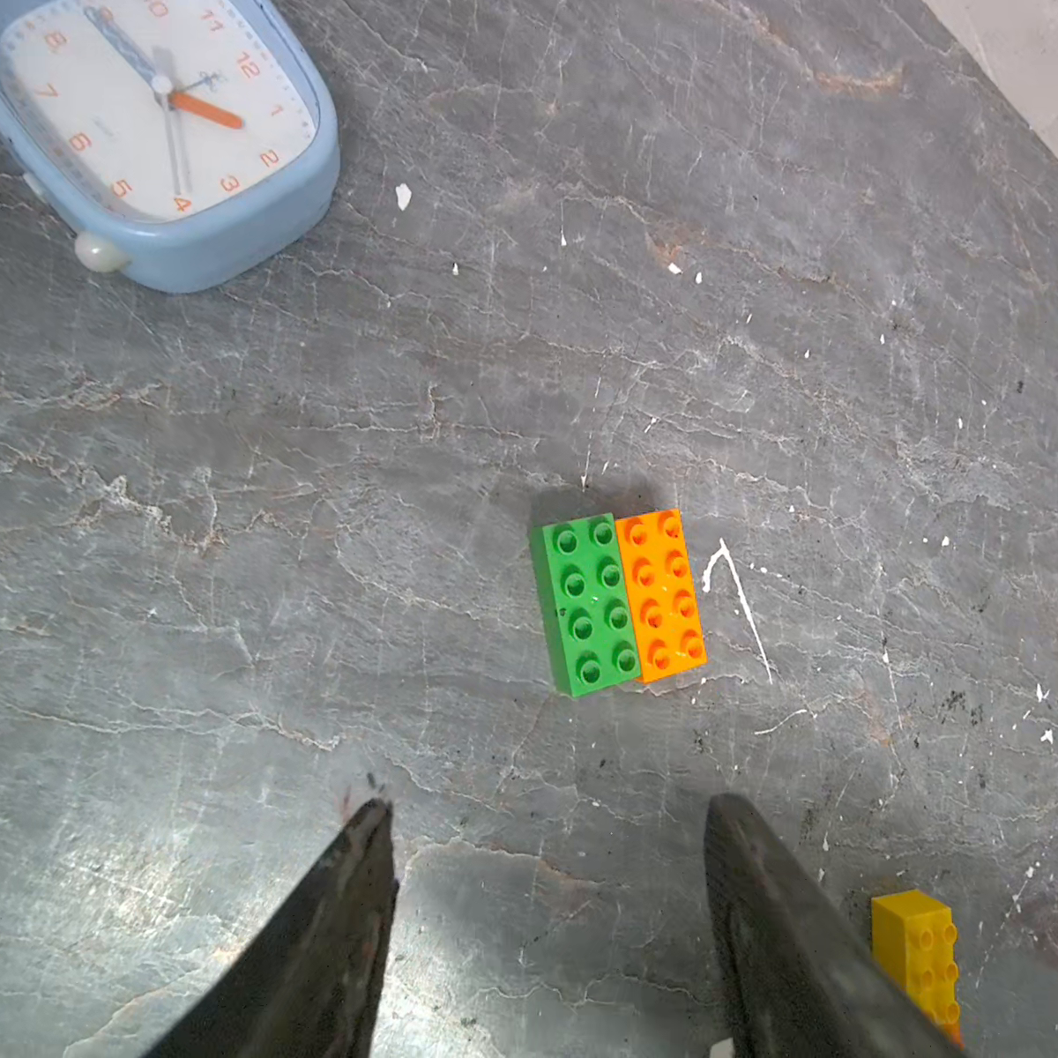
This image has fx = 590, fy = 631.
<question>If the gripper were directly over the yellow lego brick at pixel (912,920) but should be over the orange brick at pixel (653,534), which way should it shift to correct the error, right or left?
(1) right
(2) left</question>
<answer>2</answer>
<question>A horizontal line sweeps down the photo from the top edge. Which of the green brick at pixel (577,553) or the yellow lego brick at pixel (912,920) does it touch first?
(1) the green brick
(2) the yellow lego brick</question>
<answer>1</answer>
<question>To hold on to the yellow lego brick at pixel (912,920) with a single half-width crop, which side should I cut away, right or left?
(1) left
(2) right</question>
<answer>1</answer>
